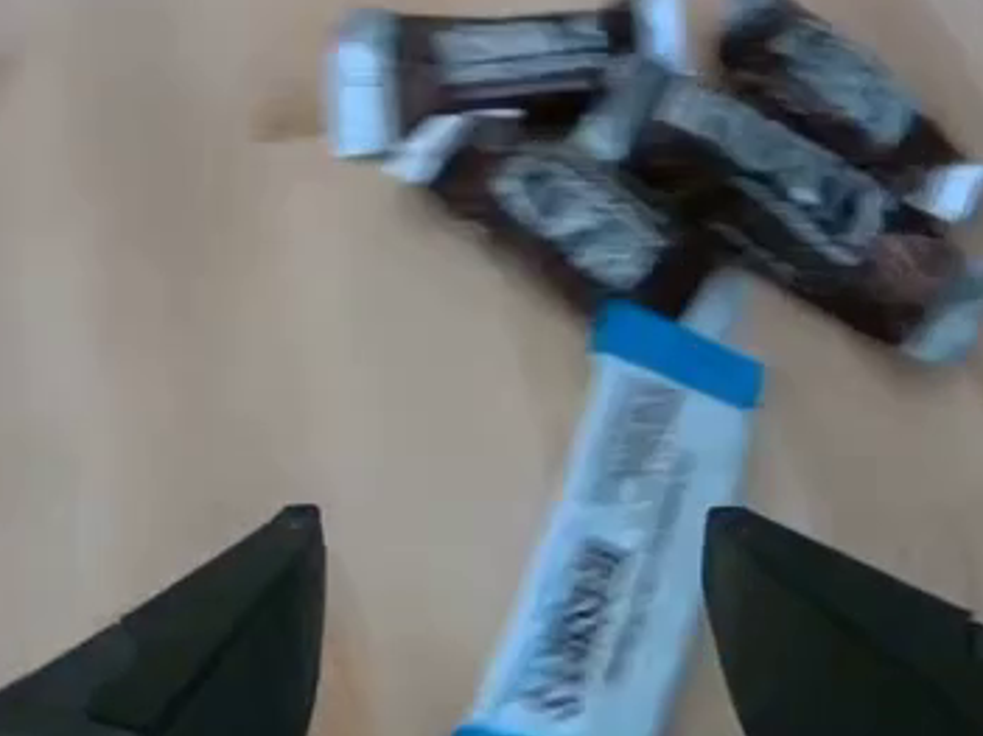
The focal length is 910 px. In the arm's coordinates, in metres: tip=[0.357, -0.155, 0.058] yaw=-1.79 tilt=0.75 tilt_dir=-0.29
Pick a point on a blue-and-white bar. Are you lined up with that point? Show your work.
Blue-and-white bar: at (611, 572)
Going straight down, the gripper lands at: (472, 618)
Error right in the image ≈ 0.024 m
Error up in the image ≈ 0.007 m
Image right, in the arm's axes = (cos(yaw), sin(yaw)) = (cos(-1.79), sin(-1.79)) = (-0.217, -0.976)
Image up, in the arm's axes = (-sin(yaw), cos(yaw)) = (0.976, -0.217)
Move = error right * image right + error up * image up = 0.024 * (-0.217, -0.976) + 0.007 * (0.976, -0.217) = (0.002, -0.025) m
Target = tip + move = (0.357, -0.155) + (0.002, -0.025) = (0.359, -0.180) m
Distance to move = sqrt(0.002^2 + (-0.025)^2) = 0.025 m
Lined up (within 0.02 m)? 0.025 >= 0.02, so no
